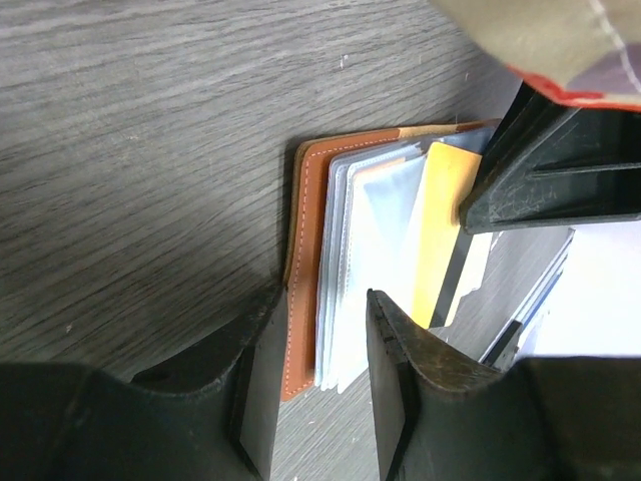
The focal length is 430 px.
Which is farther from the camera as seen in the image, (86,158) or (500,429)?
(86,158)

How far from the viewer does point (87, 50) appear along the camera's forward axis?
0.274ft

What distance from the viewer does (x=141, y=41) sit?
0.296ft

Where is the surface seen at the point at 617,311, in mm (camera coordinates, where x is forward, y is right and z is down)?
(618, 436, 104)

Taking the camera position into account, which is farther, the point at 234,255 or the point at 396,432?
the point at 234,255

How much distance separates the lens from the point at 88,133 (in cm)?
8.9

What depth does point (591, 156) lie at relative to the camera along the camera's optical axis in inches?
7.30

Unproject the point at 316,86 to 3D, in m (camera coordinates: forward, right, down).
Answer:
(0.132, -0.001, -0.047)

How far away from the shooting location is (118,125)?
3.64 inches

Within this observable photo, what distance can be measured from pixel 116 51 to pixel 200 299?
0.067 m

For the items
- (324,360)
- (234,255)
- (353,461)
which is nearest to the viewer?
(234,255)

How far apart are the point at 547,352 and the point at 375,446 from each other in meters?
0.570

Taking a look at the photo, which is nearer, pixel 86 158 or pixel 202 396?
pixel 202 396

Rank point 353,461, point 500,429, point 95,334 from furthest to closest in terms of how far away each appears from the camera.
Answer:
point 353,461
point 95,334
point 500,429

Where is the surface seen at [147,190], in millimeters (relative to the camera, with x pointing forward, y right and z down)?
(102, -40, -12)

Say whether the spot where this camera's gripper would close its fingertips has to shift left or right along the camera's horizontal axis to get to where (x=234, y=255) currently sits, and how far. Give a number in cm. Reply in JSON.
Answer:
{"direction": "left", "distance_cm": 2.7}

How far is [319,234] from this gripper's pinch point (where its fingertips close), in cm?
2.1

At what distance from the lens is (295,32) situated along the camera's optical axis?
4.70 inches

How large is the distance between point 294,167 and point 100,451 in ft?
0.351

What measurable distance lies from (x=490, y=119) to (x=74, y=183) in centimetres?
21.9

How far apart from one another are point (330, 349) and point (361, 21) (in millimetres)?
116

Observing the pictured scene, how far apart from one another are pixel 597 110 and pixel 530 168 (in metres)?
0.035

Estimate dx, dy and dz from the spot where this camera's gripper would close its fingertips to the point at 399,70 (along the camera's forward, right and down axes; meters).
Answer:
(0.012, 0.028, -0.082)

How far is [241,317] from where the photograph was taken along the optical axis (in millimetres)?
110

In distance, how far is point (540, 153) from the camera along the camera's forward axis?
0.183m

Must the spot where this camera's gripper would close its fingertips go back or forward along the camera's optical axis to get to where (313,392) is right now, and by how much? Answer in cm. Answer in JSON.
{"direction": "forward", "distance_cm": 4.6}

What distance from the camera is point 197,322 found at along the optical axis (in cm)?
12.8
